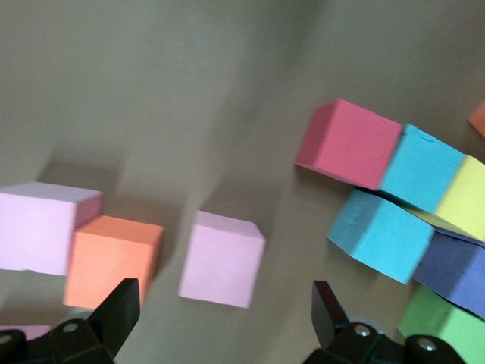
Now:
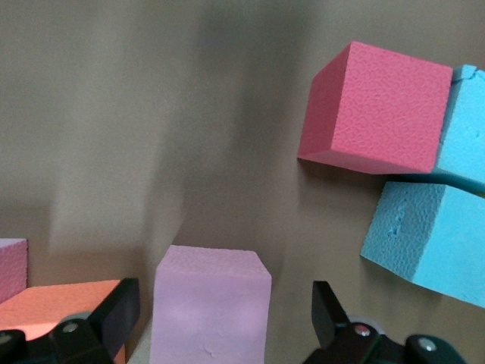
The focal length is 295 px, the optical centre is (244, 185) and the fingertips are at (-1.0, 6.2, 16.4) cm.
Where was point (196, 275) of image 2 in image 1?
[216, 231]
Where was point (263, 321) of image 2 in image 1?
[256, 264]
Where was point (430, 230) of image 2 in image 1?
[369, 226]
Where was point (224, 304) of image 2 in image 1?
[232, 251]
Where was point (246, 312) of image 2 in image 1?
[245, 258]
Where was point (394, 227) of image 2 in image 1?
[350, 220]
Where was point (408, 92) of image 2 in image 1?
[369, 136]
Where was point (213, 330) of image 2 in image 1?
[223, 265]
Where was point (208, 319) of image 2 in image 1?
[220, 258]
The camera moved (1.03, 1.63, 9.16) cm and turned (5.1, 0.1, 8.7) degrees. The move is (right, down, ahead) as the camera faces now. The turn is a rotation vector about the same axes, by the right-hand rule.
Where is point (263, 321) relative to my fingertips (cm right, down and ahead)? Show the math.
In image 1: (256, 264)
Lens distortion: small
Without the rotation = (256, 264) rotated by (-5.1, -0.1, -8.7) degrees = (270, 290)
Parallax in y = 290 - 321 = -31 px
Pixels from centre = 290 - 185 = 105 px
Depth = (focal length · move down - pixels from centre · move ahead) / parallax = (295 · 1.63 - 105 · 9.16) / (-31) = (480.85 - 961.8) / (-31) = -480.95 / (-31) = 15.5 cm
Right of the camera = (x - centre x) · depth / focal length = (263 - 244) · 15.5 / 295 = 1.0 cm
Down from the camera = (y - centre y) · depth / focal length = (321 - 185) · 15.5 / 295 = 7.1 cm
From the fingertips = (right, down, depth) - fingertips = (1.0, 7.1, 15.5) - (-1.0, 6.2, 16.4) = (2.0, 0.9, -0.9) cm
Between the fingers? yes
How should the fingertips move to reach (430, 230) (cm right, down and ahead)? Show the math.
In image 1: (369, 226)
Lens distortion: small
Without the rotation = (369, 226) rotated by (-5.1, -0.1, -8.7) degrees = (377, 233)
Parallax in x = 377 - 430 = -53 px
Pixels from centre = 377 - 244 = 133 px
Depth = (focal length · move right - pixels from centre · move ahead) / parallax = (295 · 1.03 - 133 · 9.16) / (-53) = (303.85 - 1218.28) / (-53) = -914.43 / (-53) = 17.3 cm
Right of the camera = (x - centre x) · depth / focal length = (430 - 244) · 17.3 / 295 = 10.9 cm
Down from the camera = (y - centre y) · depth / focal length = (230 - 185) · 17.3 / 295 = 2.6 cm
From the fingertips = (right, down, depth) - fingertips = (10.9, 2.6, 17.3) - (-1.0, 6.2, 16.4) = (11.9, -3.6, 0.9) cm
Between the fingers? no
